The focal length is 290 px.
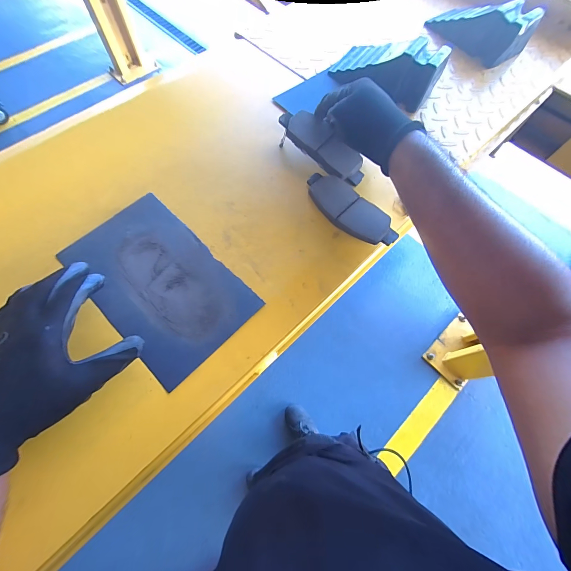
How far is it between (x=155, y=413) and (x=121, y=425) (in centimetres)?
3.3

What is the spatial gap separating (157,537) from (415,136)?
158.1cm

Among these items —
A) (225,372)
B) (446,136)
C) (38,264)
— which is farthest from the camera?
(446,136)

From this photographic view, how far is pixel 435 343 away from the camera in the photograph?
4.805ft

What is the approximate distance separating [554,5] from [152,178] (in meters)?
0.881

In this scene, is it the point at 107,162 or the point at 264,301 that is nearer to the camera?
the point at 264,301

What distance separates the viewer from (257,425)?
4.211 feet

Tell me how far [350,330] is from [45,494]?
1318mm

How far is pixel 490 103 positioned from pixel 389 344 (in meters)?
1.122

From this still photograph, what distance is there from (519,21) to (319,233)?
0.544 meters

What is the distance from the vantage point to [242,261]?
36.4 cm

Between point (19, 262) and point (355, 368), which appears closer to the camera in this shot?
point (19, 262)

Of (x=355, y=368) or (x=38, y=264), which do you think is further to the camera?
(x=355, y=368)

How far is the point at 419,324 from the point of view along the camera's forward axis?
1.454 m

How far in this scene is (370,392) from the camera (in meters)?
1.371

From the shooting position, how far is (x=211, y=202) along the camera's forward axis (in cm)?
39.9

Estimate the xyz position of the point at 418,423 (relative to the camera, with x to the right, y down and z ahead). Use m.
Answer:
(0.616, 0.637, 1.358)

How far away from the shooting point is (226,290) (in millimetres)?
347

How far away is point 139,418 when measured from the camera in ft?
0.964

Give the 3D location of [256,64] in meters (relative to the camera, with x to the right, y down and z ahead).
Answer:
(-0.053, -0.398, 0.519)

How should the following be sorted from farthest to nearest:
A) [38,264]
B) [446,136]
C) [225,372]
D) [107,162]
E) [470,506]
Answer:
[470,506] > [446,136] > [107,162] > [38,264] > [225,372]

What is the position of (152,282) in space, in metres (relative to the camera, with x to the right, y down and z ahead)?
(-0.160, -0.004, 0.348)

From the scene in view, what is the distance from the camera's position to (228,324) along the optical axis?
0.331 m
